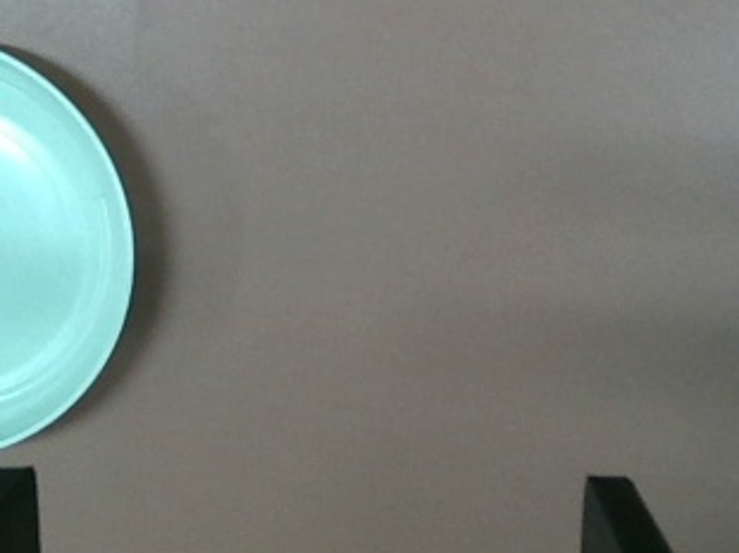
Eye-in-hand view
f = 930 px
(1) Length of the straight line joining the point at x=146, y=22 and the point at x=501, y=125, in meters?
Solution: about 0.172 m
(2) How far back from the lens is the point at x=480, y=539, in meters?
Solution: about 0.463 m
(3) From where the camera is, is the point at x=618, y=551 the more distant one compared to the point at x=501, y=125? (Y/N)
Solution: N
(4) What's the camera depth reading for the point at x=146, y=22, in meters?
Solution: about 0.421 m
